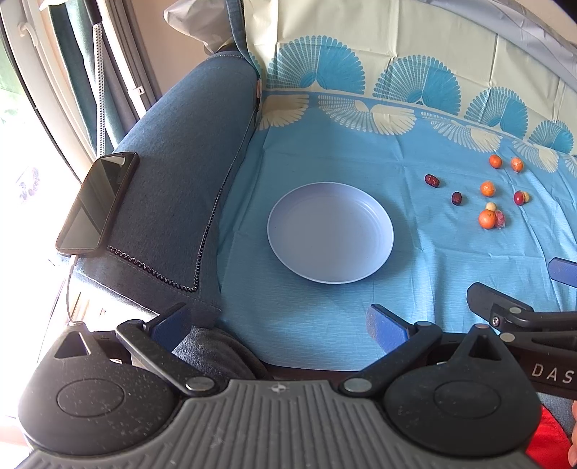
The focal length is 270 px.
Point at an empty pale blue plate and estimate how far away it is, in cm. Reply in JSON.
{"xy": [330, 233], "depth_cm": 43.2}
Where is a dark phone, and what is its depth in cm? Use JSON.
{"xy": [97, 202], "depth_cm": 27.7}
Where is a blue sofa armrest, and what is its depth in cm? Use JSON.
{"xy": [188, 152], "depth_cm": 37.7}
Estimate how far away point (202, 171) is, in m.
0.40
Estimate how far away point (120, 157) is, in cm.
32.1
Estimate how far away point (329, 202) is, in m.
0.47
